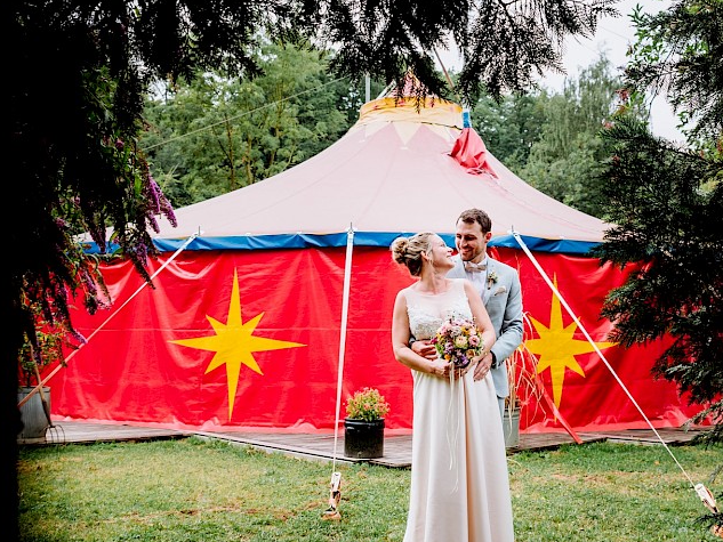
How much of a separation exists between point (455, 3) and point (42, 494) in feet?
16.6

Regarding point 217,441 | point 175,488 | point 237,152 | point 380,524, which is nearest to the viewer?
point 380,524

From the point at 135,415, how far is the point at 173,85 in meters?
7.29

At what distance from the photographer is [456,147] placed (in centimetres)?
988

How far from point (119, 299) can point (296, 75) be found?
916 cm

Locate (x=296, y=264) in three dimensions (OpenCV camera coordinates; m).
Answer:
(-0.72, -0.08, 8.30)

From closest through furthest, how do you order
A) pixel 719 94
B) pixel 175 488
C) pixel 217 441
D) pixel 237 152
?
1. pixel 719 94
2. pixel 175 488
3. pixel 217 441
4. pixel 237 152

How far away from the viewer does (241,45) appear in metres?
2.42

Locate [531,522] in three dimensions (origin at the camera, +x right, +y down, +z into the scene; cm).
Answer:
(112, 165, 467)

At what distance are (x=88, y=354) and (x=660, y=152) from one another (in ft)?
28.2

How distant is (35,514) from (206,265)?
3.95 metres

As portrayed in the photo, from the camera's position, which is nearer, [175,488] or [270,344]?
[175,488]

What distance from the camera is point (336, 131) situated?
23.6 m

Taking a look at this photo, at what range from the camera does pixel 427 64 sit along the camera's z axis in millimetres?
2495

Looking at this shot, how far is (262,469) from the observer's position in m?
6.51

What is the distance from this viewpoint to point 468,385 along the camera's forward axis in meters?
3.61

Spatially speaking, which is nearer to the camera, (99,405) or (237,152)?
(99,405)

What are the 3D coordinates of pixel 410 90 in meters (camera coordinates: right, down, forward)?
(0.18, -0.65, 2.64)

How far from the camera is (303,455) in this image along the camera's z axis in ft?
23.2

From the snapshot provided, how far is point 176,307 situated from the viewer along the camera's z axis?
8.83 m

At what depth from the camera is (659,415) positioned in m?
8.62

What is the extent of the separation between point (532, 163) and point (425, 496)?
25352 mm

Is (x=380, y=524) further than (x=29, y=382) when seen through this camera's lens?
No
